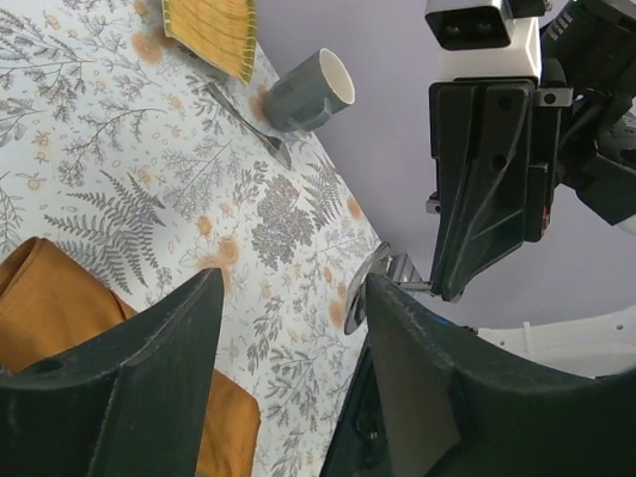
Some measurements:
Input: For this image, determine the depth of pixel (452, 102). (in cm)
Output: The depth is 27.4 centimeters.
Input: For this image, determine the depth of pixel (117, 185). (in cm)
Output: The depth is 41.4 centimeters.
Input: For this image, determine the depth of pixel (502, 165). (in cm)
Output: The depth is 26.7 centimeters.
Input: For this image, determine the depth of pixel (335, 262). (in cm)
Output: The depth is 68.4 centimeters.
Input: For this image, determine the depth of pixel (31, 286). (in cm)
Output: The depth is 29.5 centimeters.
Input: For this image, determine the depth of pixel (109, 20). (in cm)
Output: The depth is 47.0 centimeters.
